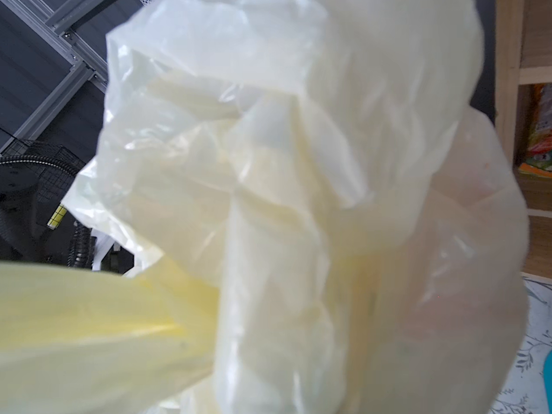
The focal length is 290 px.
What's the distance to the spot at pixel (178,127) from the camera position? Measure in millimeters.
Estimated at 69 mm.
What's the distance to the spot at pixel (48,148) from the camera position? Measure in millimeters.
Estimated at 653 mm.
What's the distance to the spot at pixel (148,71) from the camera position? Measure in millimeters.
Estimated at 72 mm.
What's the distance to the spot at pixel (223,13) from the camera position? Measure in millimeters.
Estimated at 58 mm.
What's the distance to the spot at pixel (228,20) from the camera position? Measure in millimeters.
Estimated at 58 mm.
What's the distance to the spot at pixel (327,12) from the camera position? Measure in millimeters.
Estimated at 52 mm.
